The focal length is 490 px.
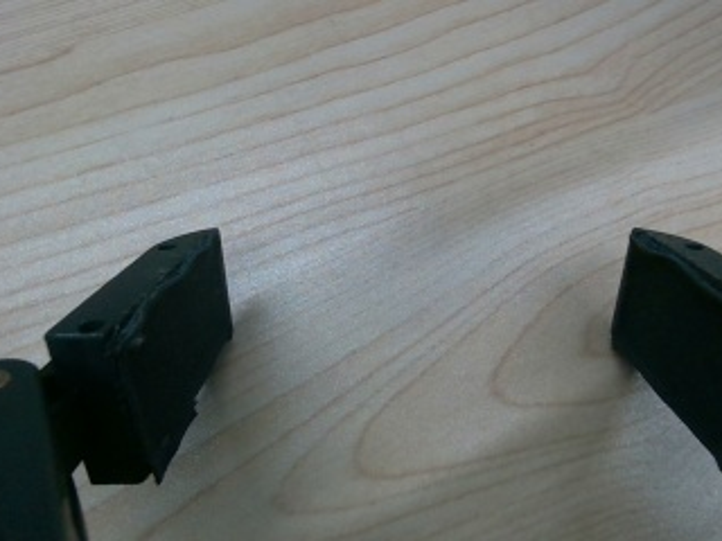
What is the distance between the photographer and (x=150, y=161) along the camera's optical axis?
4.95 inches

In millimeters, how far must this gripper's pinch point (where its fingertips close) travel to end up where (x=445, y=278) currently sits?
3

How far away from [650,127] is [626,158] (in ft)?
0.045

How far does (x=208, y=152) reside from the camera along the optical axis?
0.414 ft

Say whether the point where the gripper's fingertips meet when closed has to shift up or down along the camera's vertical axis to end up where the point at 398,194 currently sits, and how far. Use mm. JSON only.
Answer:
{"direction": "up", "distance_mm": 21}

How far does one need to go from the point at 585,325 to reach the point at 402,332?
0.041 m

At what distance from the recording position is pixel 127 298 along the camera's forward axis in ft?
0.230

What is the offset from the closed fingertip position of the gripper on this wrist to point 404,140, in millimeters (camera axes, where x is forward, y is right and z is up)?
(15, -5, 36)

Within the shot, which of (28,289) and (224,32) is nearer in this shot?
(28,289)

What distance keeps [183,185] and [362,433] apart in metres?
0.073

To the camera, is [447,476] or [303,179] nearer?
[447,476]

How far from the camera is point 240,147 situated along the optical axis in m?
0.127

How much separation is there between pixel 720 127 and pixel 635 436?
0.290 ft

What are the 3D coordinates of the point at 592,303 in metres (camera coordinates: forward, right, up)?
(0.108, 0.053, -0.007)

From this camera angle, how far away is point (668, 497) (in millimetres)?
92

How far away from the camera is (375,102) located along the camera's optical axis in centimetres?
13.1

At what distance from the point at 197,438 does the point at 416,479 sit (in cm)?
4.4

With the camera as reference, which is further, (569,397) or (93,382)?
(569,397)

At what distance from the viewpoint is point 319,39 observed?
14.1 centimetres

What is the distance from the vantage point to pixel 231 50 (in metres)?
0.140

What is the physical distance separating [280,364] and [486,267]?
0.051 metres

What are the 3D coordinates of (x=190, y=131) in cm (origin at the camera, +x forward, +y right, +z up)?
(12.9, -4.4, 3.6)

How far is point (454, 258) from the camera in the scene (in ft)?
0.371

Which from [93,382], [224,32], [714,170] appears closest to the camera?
[93,382]

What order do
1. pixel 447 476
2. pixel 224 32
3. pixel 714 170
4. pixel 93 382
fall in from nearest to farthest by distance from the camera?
pixel 93 382, pixel 447 476, pixel 714 170, pixel 224 32

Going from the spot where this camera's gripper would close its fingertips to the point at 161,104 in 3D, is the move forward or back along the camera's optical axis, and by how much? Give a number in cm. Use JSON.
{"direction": "forward", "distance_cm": 2.2}

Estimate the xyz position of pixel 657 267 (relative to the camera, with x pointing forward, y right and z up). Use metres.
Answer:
(0.081, 0.051, 0.001)
